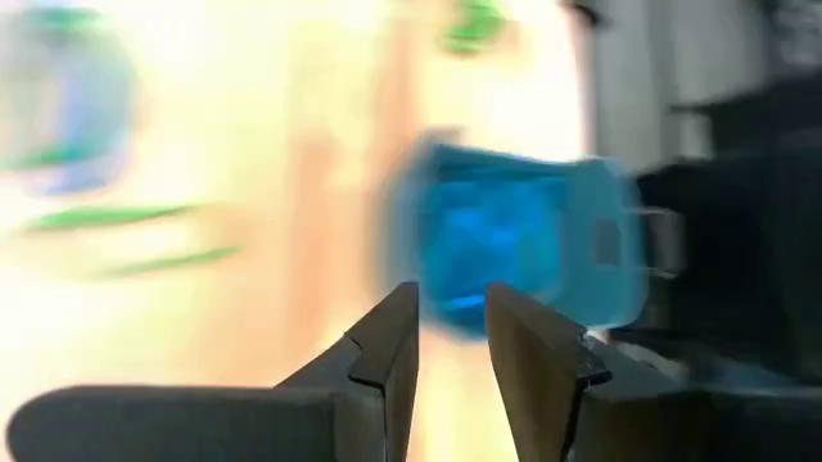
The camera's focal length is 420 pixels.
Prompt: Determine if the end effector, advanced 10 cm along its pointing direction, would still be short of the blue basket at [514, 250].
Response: Yes.

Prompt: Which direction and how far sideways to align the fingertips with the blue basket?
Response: Right by 5.2 cm.

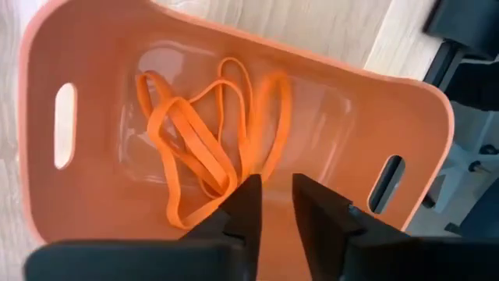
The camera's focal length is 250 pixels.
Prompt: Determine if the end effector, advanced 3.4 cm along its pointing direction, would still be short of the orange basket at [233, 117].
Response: Yes.

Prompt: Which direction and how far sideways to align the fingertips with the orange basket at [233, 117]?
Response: Left by 2.1 cm.

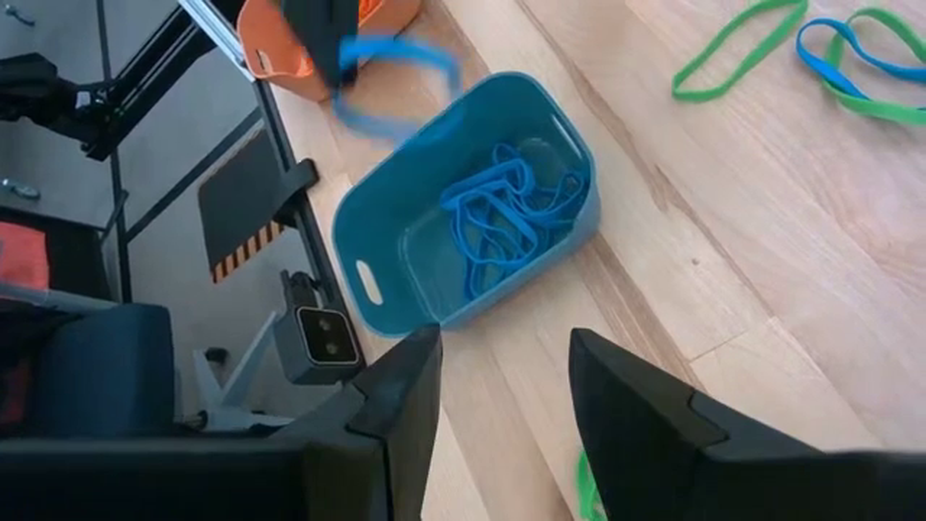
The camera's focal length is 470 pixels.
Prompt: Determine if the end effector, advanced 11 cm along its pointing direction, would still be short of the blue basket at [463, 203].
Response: Yes.

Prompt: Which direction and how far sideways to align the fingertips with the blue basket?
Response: Left by 1.1 cm.

